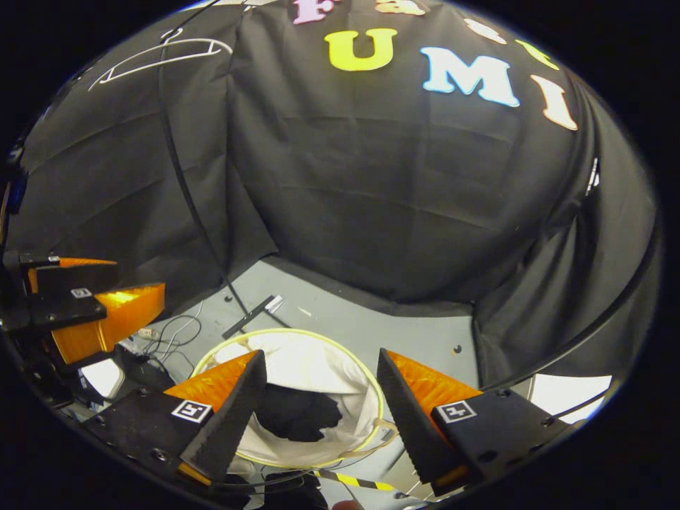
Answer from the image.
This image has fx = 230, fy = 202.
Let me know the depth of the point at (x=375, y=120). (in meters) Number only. 0.625
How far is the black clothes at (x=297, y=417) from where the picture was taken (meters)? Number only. 0.386
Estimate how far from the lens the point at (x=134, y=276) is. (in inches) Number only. 26.5
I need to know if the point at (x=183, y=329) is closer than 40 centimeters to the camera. nope
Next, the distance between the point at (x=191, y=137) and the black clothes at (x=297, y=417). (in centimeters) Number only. 114.4
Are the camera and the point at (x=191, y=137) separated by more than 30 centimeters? yep
